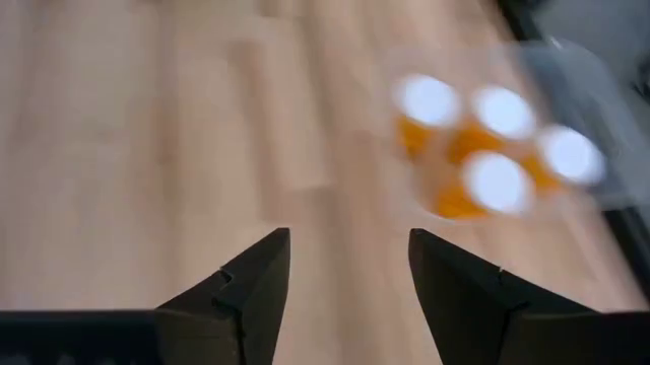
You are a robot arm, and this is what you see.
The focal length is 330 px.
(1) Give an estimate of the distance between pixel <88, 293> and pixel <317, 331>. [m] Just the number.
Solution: 0.175
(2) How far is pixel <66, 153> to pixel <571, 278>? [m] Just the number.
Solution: 0.456
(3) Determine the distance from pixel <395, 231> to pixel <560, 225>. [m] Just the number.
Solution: 0.159
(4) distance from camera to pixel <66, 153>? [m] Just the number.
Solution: 0.286
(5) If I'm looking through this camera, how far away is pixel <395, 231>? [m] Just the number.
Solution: 0.289
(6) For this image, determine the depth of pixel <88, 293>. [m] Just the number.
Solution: 0.247
